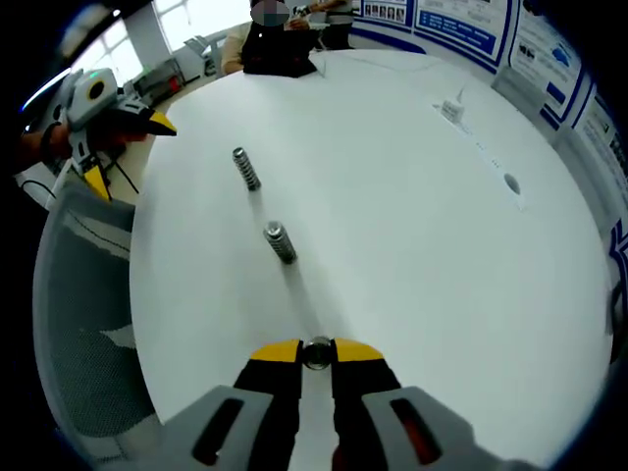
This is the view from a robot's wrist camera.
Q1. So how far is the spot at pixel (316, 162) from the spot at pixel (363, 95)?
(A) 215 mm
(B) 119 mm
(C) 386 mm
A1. A

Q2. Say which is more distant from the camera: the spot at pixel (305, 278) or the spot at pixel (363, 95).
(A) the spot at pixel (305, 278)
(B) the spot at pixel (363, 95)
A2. B

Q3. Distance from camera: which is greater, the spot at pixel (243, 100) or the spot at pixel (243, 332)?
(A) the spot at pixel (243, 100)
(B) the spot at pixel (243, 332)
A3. A

